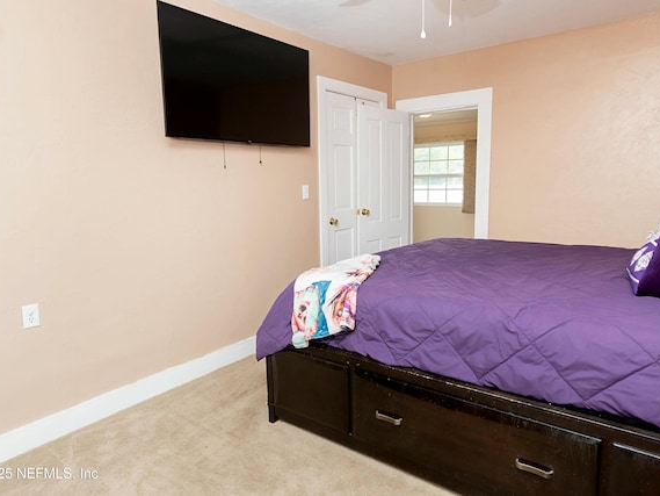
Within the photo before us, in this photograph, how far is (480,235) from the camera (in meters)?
4.13

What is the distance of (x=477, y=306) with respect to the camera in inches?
66.1

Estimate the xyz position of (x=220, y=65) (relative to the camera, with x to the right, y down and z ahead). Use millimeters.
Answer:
(-705, -1181, 2880)

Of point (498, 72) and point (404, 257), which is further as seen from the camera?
point (498, 72)

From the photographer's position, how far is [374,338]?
1.90 metres

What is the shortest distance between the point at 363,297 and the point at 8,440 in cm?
182

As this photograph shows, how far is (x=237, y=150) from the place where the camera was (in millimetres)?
3119

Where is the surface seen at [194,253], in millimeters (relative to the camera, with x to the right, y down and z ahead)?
(-884, 38, 2904)

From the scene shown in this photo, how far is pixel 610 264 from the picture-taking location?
2.30 meters

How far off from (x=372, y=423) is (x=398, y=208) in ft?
9.55

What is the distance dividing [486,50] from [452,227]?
3.31 metres

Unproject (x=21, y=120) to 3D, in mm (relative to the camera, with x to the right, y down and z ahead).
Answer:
(-1450, -601, 2114)

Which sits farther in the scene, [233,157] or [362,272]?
[233,157]

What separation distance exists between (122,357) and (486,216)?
3.19 meters

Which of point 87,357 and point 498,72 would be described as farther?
point 498,72

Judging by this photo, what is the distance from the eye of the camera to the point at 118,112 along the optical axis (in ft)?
8.10

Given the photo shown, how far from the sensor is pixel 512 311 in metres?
1.60

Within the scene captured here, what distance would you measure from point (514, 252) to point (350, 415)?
1.49m

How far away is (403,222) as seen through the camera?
4.65 meters

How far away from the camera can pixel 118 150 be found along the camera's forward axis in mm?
2484

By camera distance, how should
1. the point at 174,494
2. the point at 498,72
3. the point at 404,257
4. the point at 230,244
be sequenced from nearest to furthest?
the point at 174,494, the point at 404,257, the point at 230,244, the point at 498,72

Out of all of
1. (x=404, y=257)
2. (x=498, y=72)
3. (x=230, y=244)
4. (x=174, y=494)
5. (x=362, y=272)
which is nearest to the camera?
(x=174, y=494)

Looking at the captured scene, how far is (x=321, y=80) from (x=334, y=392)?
8.64 feet
